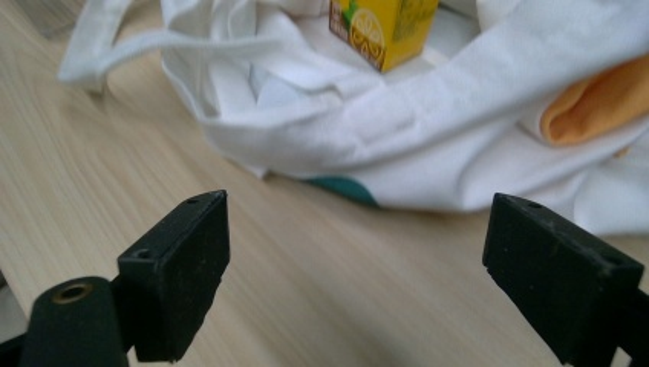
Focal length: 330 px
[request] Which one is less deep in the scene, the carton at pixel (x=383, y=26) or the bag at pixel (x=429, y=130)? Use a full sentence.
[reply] Between the bag at pixel (x=429, y=130) and the carton at pixel (x=383, y=26), the nearer to the camera turns out to be the bag.
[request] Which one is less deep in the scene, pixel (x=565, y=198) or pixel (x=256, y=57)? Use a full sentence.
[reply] Between pixel (x=256, y=57) and pixel (x=565, y=198), the nearer to the camera turns out to be pixel (x=565, y=198).
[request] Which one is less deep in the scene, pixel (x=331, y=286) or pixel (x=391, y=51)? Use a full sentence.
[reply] Between pixel (x=391, y=51) and pixel (x=331, y=286), the nearer to the camera turns out to be pixel (x=331, y=286).
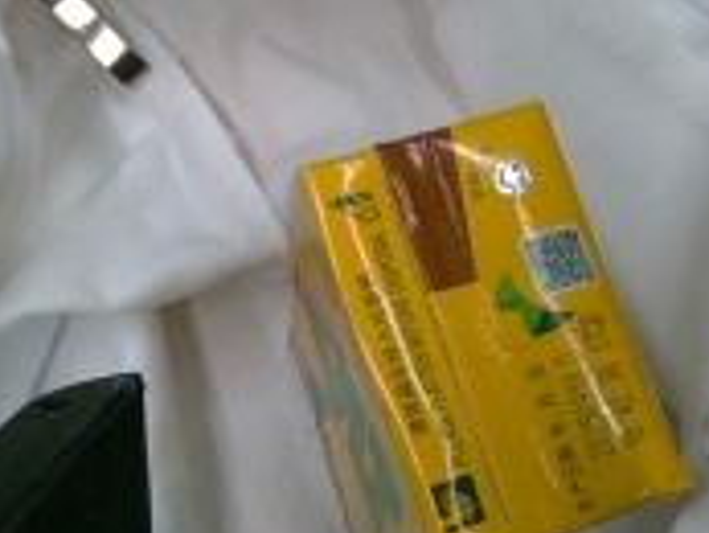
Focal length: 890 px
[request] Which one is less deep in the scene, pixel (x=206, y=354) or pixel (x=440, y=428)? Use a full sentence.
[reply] Between pixel (x=440, y=428) and pixel (x=206, y=354), the nearer to the camera turns out to be pixel (x=440, y=428).
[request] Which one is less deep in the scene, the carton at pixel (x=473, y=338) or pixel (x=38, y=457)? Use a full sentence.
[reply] Between pixel (x=38, y=457) and the carton at pixel (x=473, y=338), the nearer to the camera turns out to be pixel (x=38, y=457).
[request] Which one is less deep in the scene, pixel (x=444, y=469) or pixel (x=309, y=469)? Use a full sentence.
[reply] Between pixel (x=309, y=469) and pixel (x=444, y=469), the nearer to the camera turns out to be pixel (x=444, y=469).
